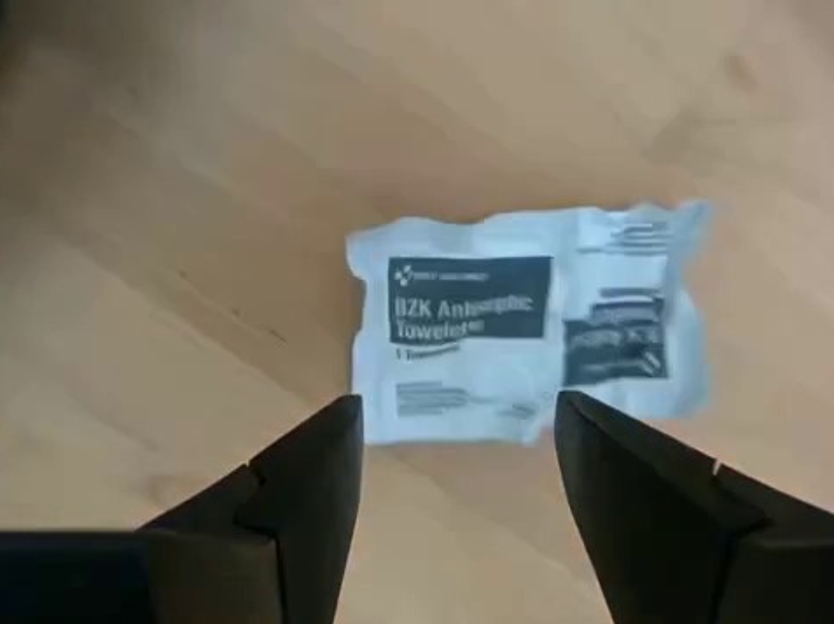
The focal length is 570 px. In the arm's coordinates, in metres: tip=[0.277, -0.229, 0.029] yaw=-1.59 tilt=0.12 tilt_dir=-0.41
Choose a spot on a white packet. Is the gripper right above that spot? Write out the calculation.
White packet: pixel (530, 303)
Going straight down, the gripper lands at: (444, 366)
Gap right in the image ≈ 0.020 m
Gap up in the image ≈ 0.015 m
Image right, in the arm's axes = (cos(yaw), sin(yaw)) = (cos(-1.59), sin(-1.59)) = (-0.019, -1.000)
Image up, in the arm's axes = (-sin(yaw), cos(yaw)) = (1.000, -0.019)
Move = gap right × image right + gap up × image up = 0.020 × (-0.019, -1.000) + 0.015 × (1.000, -0.019) = (0.015, -0.020) m
New position = tip + move = (0.277, -0.229) + (0.015, -0.020) = (0.292, -0.249) m
Length of the move = √(0.015² + (-0.020)²) = 0.025 m
Lined up (within 0.02 m)? 0.025 ≥ 0.02, so no
